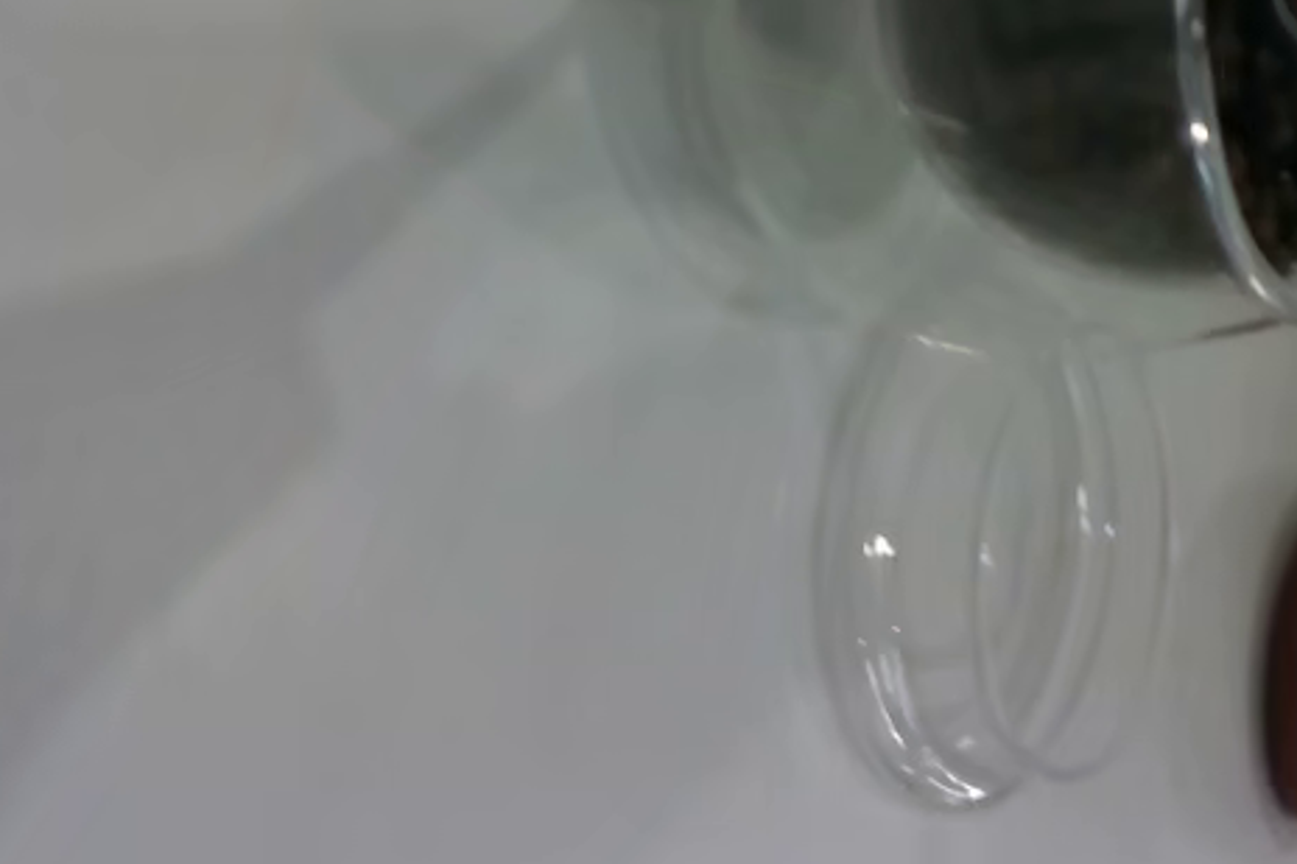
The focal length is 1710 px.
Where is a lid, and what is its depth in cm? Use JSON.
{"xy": [990, 569], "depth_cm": 30.6}
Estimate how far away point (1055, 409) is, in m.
0.326
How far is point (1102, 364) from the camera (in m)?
0.344
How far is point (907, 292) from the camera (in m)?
0.282
